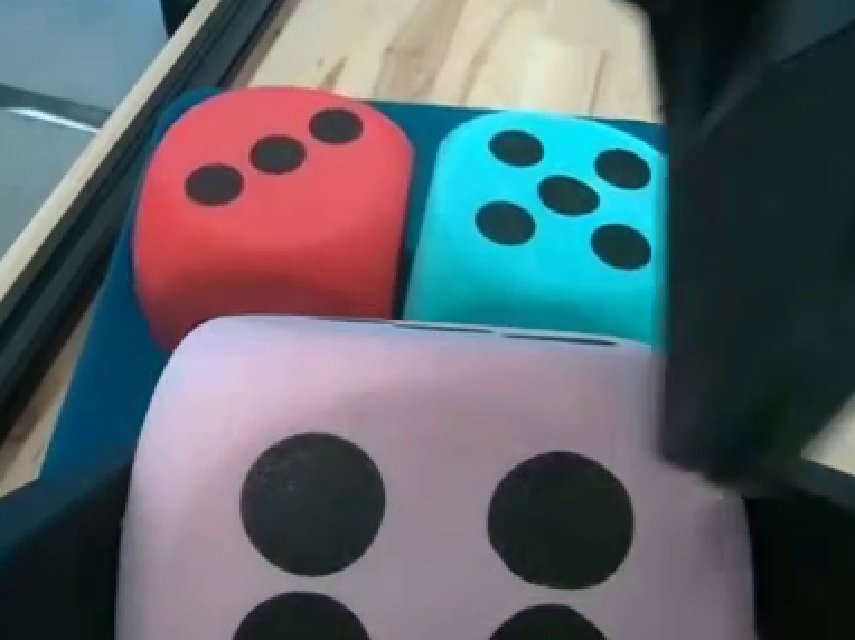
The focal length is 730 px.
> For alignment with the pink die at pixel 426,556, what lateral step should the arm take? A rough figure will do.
Maybe 4 millimetres left.
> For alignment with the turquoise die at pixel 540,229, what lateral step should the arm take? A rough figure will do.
Maybe 37 millimetres right.
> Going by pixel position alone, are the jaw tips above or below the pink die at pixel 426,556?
In the photo, the jaw tips are above the pink die at pixel 426,556.
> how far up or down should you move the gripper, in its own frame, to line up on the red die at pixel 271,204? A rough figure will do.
Shift 20 millimetres up.
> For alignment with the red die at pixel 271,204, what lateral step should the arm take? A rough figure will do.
Maybe 38 millimetres left.
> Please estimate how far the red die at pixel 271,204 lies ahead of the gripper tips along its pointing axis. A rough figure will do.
109 millimetres more.
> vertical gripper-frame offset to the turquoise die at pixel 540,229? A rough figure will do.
Looks like 14 millimetres up.
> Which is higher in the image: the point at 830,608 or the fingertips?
The fingertips are higher in the image.
